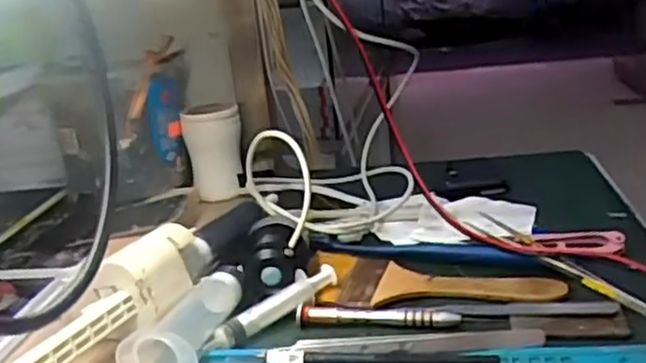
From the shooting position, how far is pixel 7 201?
0.696m

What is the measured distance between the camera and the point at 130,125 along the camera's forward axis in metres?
0.600

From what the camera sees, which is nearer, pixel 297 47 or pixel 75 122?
pixel 75 122

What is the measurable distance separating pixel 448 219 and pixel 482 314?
0.128 m

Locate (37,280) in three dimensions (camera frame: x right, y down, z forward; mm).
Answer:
(-198, 69, 490)

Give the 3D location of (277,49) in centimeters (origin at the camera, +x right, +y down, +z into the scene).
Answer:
(-3.8, -11.2, 60.5)

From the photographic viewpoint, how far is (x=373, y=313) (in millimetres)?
401

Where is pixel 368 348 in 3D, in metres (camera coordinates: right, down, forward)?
(0.023, 0.086, 0.363)

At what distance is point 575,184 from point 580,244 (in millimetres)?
123

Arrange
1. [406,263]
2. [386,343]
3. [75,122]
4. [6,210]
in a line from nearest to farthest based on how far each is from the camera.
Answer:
1. [386,343]
2. [406,263]
3. [75,122]
4. [6,210]

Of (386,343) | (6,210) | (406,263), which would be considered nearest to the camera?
(386,343)

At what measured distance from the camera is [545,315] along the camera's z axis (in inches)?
15.30

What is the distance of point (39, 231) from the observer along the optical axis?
59.7 cm

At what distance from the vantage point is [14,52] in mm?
551

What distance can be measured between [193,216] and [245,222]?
0.503 feet

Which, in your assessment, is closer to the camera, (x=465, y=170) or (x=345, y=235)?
(x=345, y=235)

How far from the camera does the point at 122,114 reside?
59.9 centimetres

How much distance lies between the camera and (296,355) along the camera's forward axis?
0.355 m

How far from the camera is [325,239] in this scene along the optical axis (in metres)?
0.501

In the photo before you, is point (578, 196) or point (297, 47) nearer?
point (578, 196)

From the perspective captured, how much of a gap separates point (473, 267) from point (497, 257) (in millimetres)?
16

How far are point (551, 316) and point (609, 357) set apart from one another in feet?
0.158

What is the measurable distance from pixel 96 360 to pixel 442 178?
318mm
